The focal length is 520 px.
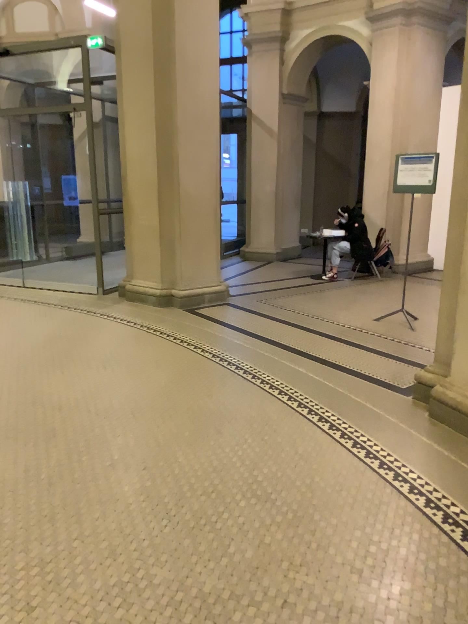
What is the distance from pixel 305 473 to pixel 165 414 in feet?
3.60

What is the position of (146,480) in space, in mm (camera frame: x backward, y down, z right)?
(-2682, 909, -450)

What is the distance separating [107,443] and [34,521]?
746 mm

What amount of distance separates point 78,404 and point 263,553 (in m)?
1.89

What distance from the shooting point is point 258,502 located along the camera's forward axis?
251 cm

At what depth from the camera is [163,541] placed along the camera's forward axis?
7.32 ft

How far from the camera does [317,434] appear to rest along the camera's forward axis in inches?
126

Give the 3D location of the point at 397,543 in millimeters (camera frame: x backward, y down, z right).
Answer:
(-2219, 1024, 706)

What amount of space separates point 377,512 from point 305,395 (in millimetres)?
1404

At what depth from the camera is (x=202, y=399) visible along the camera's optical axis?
12.2ft

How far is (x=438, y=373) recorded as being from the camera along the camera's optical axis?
352cm

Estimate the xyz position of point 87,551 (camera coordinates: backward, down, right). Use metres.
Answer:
(-2.16, 1.03, -0.61)

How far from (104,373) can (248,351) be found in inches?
51.8

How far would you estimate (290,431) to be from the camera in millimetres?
3232

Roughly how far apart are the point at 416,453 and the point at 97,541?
1.81 metres

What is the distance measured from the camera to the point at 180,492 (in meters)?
2.58

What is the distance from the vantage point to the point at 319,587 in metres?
1.98

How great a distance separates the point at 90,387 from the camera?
12.7ft
